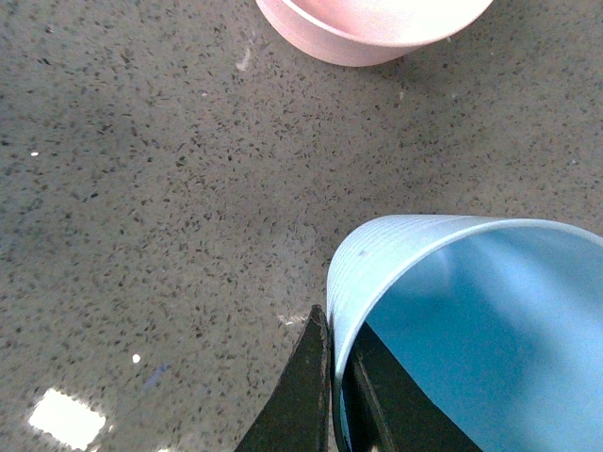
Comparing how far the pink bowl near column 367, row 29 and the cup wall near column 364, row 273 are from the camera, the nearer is the cup wall.
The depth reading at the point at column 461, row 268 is 15.2 centimeters.
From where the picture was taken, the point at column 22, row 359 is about 15.0 centimeters away.
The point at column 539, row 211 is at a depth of 20.0 centimeters.
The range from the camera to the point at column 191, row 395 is 16.2 centimeters.
